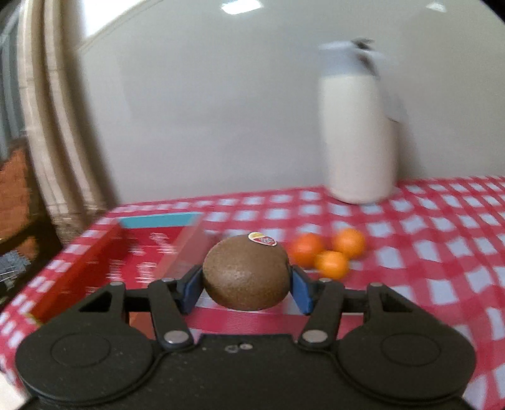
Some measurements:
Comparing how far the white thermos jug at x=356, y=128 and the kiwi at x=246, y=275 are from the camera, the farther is the white thermos jug.
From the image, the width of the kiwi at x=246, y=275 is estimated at 5 cm.
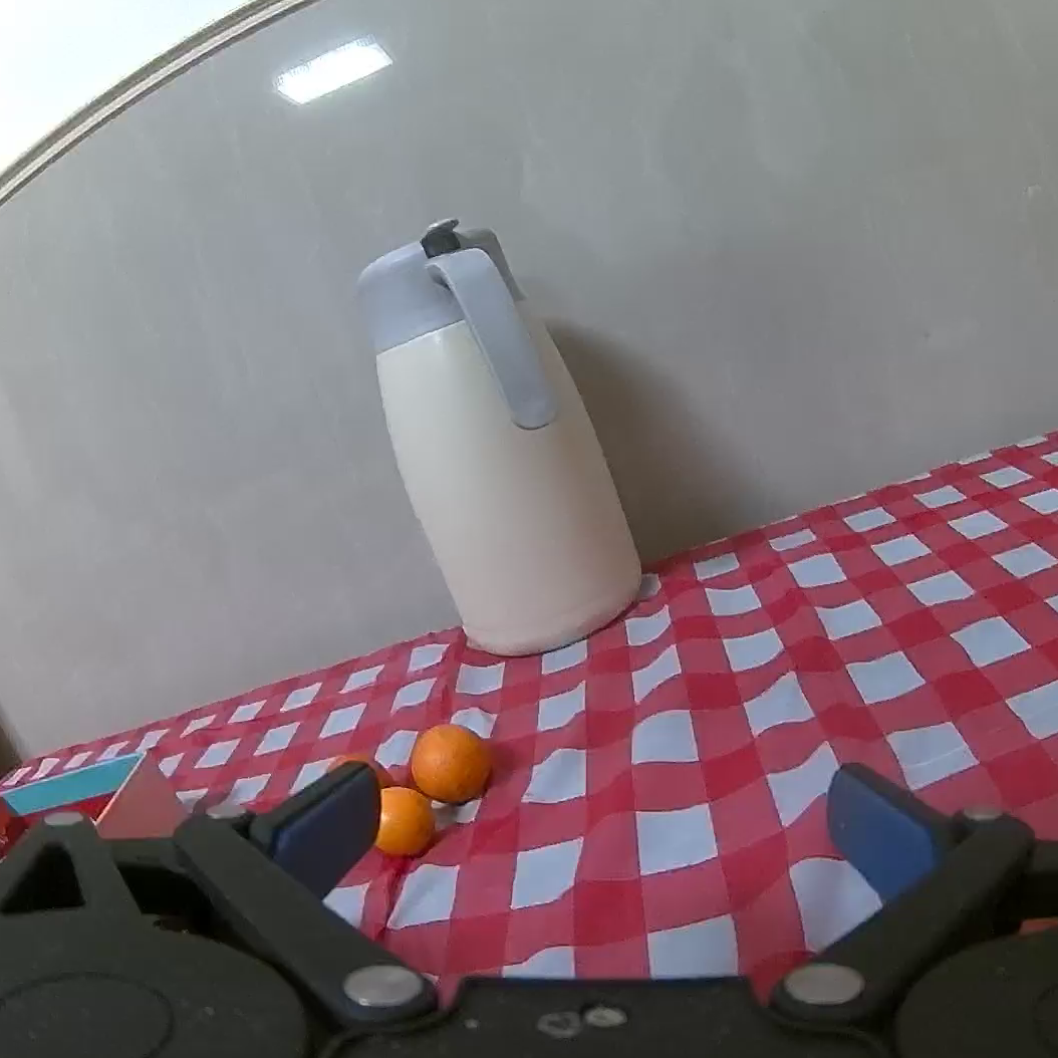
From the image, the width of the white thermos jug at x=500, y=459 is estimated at 12 cm.
